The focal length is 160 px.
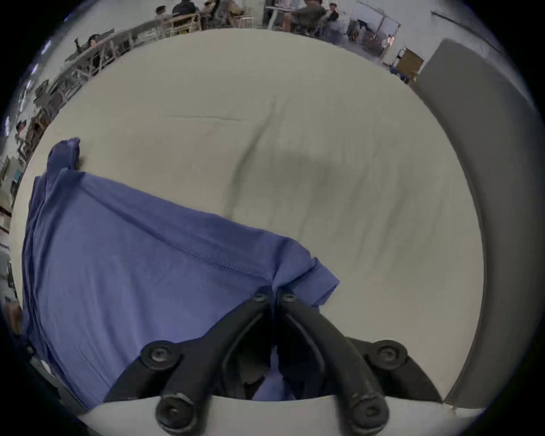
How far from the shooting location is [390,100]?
0.279m
